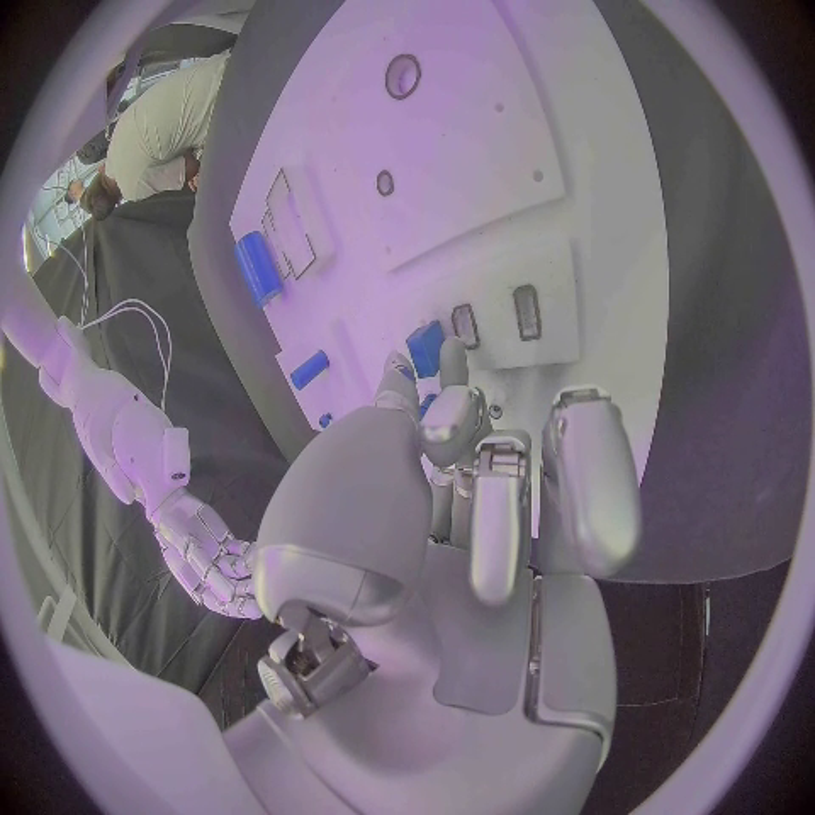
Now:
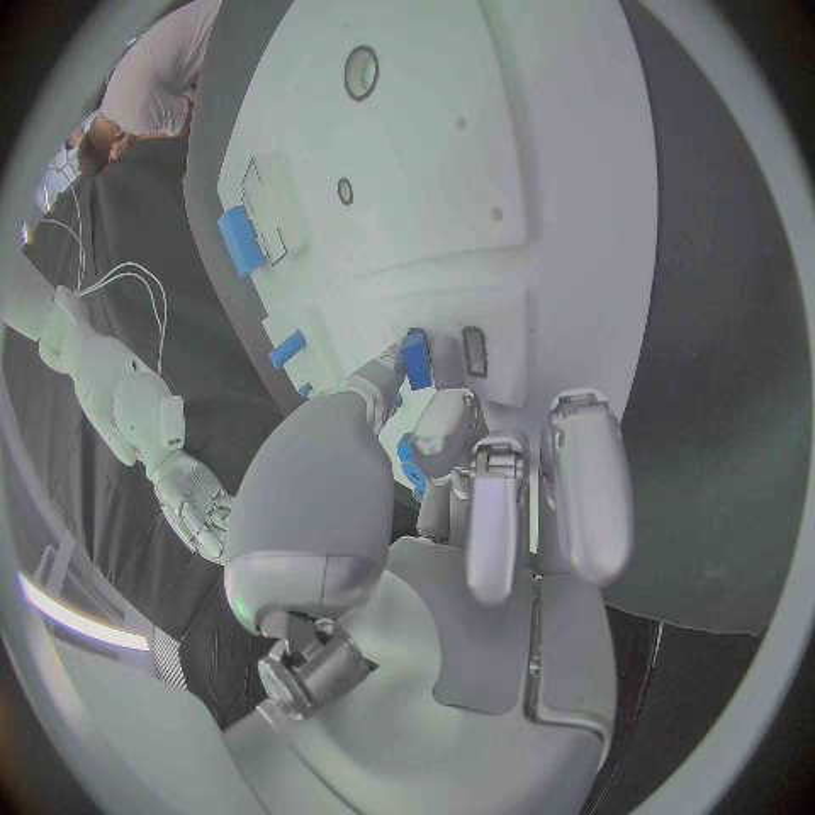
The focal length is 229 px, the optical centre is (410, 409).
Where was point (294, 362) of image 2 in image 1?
[312, 389]
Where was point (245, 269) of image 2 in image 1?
[262, 294]
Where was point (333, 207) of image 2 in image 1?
[370, 203]
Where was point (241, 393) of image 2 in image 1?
[247, 451]
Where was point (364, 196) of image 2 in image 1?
[405, 184]
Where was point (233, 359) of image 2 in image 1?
[238, 416]
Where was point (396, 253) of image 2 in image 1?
[441, 232]
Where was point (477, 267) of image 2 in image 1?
[521, 231]
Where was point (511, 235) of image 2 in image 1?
[552, 191]
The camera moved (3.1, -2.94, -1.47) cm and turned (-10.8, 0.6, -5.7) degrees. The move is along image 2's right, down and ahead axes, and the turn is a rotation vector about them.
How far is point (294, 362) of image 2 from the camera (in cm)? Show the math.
In image 1: (312, 389)
Lens distortion: too large to triangulate
Estimated depth: about 27.1 cm
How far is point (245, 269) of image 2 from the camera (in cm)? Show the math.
In image 1: (262, 294)
Lens distortion: too large to triangulate
Estimated depth: about 18.7 cm
